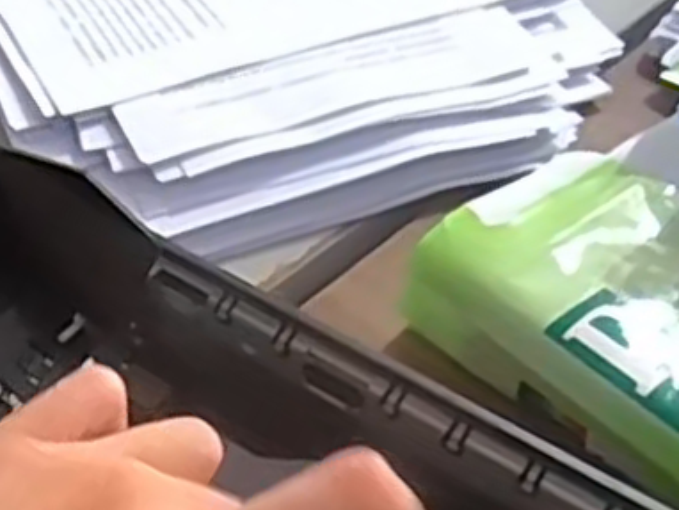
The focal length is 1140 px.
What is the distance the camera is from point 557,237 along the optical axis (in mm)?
467

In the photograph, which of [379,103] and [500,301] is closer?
[500,301]

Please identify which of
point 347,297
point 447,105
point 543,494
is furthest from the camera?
point 447,105

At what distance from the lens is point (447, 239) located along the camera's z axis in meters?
0.463

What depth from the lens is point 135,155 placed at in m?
0.512

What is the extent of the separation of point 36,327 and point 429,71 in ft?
0.950

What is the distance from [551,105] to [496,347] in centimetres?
19.8

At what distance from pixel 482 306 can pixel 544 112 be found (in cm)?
18.2

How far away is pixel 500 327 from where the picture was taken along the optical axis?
446mm

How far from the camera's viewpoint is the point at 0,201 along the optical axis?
1.172 feet

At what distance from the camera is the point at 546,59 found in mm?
620

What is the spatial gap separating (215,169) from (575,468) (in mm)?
242

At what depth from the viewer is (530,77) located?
0.600 meters

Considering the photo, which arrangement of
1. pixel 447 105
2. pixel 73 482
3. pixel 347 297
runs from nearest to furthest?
pixel 73 482, pixel 347 297, pixel 447 105

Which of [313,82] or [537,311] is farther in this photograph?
[313,82]

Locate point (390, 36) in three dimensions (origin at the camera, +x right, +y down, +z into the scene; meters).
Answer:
(0.025, -0.112, 0.595)

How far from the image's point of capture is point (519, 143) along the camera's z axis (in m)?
0.578

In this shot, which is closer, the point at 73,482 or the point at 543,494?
the point at 73,482

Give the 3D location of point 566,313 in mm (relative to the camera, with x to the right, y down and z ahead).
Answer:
(84, 22, 441)

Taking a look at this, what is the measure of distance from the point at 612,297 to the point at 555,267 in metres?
0.024

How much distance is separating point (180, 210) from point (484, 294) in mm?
145

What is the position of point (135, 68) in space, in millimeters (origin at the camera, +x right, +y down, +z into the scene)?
(-98, -90, 546)

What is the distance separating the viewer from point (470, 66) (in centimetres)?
58.6
